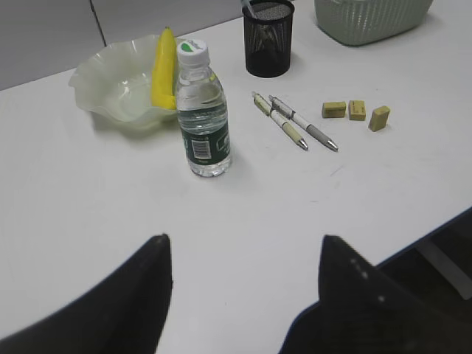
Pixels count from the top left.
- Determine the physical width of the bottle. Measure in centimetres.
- roughly 5.4 cm
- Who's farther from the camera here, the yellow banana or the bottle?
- the yellow banana
